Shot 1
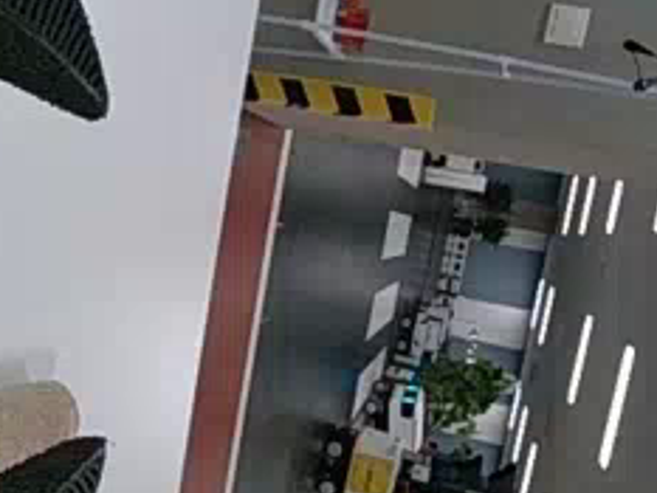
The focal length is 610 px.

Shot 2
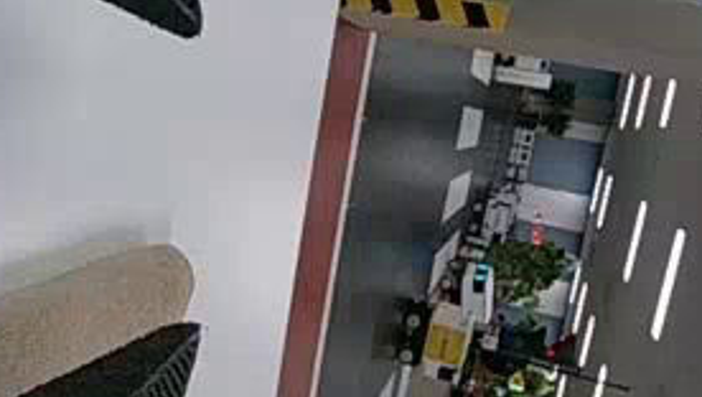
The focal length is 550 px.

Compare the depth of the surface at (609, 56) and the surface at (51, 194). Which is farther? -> The surface at (609, 56).
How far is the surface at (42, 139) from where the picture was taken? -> Approx. 0.28 metres.
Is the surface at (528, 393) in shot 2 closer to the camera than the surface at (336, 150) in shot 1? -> No.
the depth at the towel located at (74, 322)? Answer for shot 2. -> Approx. 0.32 metres.
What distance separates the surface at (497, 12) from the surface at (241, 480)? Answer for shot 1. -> Approx. 2.81 metres.
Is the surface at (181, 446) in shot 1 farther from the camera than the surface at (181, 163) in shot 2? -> Yes.
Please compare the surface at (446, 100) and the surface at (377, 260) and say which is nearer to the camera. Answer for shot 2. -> The surface at (377, 260).
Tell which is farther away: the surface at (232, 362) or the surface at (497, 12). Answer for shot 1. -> The surface at (232, 362).
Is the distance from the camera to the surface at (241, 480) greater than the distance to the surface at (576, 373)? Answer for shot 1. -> No.
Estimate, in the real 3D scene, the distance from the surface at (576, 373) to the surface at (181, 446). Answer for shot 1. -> Approx. 8.41 metres.
